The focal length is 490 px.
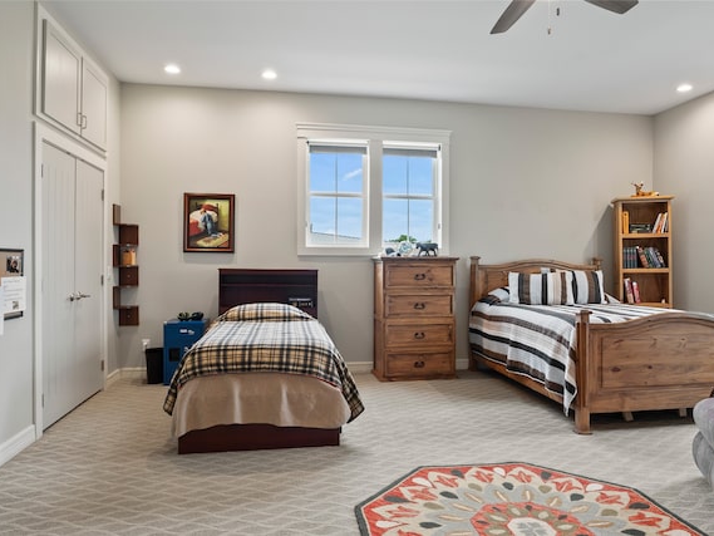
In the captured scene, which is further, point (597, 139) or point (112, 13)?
point (597, 139)

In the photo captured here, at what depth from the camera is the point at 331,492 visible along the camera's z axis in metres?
2.47

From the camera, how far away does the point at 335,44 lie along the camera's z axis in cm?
407

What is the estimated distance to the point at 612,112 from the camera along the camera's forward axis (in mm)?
5767

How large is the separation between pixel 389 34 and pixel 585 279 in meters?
3.12

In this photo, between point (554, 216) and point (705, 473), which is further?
point (554, 216)

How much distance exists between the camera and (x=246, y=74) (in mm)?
4755

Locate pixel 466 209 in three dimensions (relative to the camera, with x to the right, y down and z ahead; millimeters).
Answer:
(1224, -660, 5514)

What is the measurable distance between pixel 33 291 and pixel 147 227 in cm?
190

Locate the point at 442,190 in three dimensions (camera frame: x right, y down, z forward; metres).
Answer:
(0.95, -0.86, 5.47)

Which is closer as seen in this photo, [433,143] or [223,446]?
[223,446]

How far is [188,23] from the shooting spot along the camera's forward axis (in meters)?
3.76

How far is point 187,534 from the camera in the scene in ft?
6.86

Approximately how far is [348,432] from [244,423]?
2.49 feet

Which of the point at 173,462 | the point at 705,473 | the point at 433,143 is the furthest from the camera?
the point at 433,143

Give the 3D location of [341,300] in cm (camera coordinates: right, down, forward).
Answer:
(-16, 35, 529)

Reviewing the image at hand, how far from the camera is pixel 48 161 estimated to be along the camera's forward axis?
348 centimetres

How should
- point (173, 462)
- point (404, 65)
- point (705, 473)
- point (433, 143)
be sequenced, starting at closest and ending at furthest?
1. point (705, 473)
2. point (173, 462)
3. point (404, 65)
4. point (433, 143)

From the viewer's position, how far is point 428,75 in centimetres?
474

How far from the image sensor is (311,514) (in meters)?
2.25

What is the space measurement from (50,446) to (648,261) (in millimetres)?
5829

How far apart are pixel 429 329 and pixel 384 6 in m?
2.89

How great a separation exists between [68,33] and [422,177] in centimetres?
349
